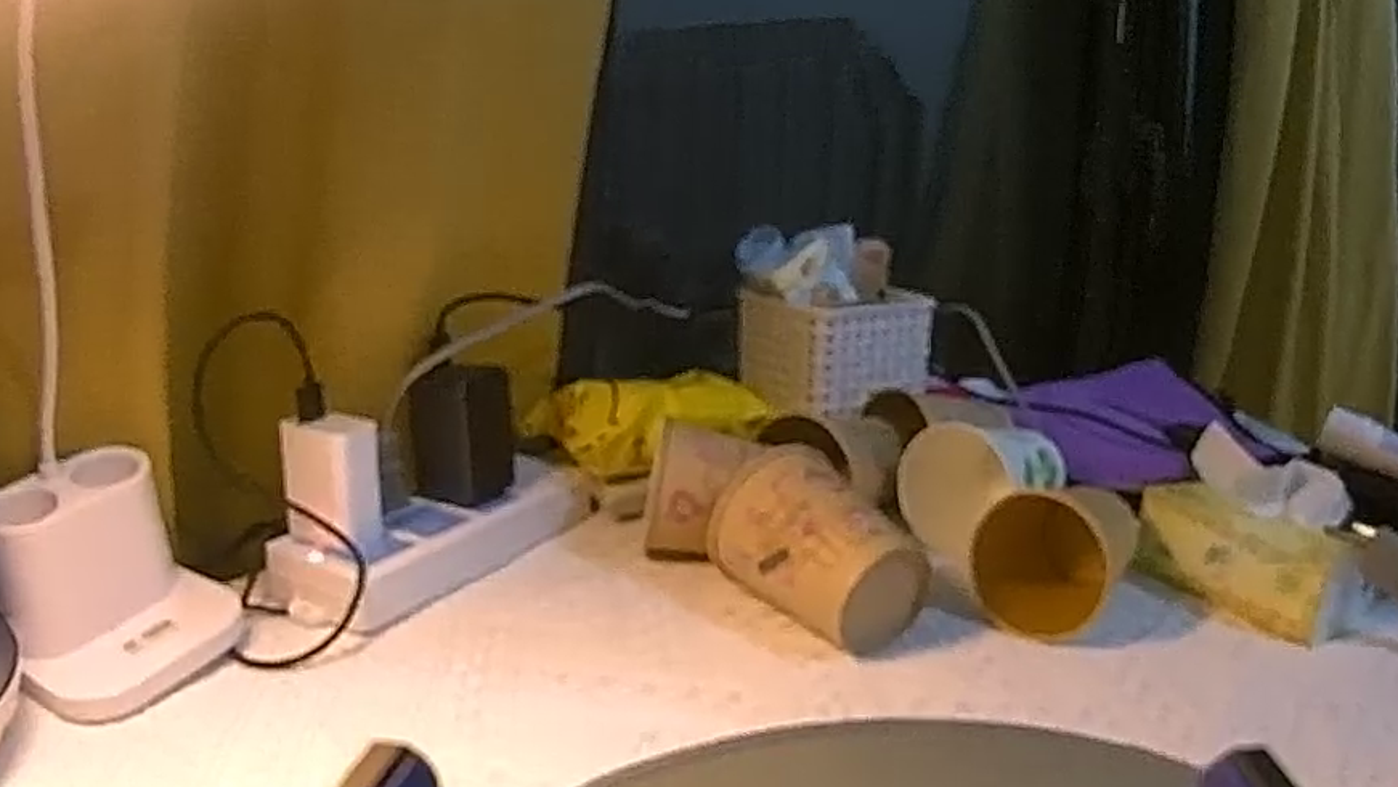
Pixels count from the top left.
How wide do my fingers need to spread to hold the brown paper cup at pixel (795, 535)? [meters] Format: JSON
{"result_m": 0.059}

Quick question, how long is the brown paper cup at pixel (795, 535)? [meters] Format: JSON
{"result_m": 0.102}

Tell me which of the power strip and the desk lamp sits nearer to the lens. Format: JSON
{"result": "desk lamp"}

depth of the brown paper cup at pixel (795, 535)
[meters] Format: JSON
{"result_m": 0.423}

